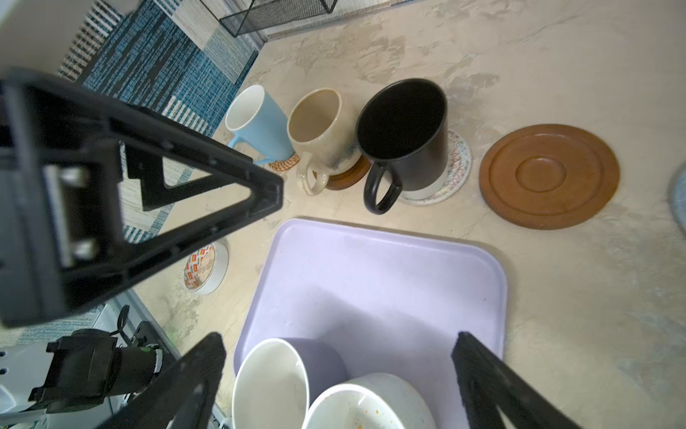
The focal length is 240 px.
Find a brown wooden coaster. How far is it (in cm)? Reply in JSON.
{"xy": [548, 173], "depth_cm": 24.6}
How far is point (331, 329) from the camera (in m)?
0.300
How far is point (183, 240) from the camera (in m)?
0.095
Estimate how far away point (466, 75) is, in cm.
34.4
